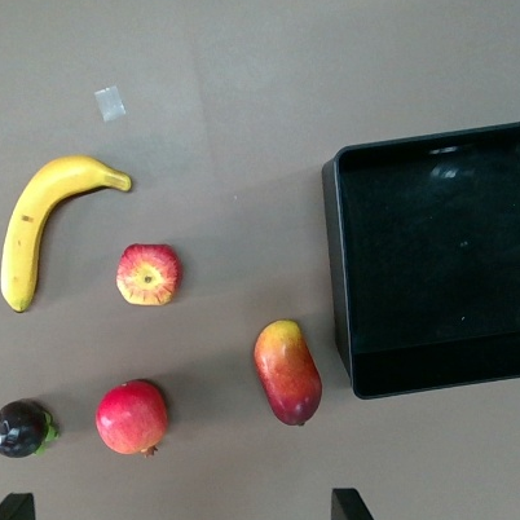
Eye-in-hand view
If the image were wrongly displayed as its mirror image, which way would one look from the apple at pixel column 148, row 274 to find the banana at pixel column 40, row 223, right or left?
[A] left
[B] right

B

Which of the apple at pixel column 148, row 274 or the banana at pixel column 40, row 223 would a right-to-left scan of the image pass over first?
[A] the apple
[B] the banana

A

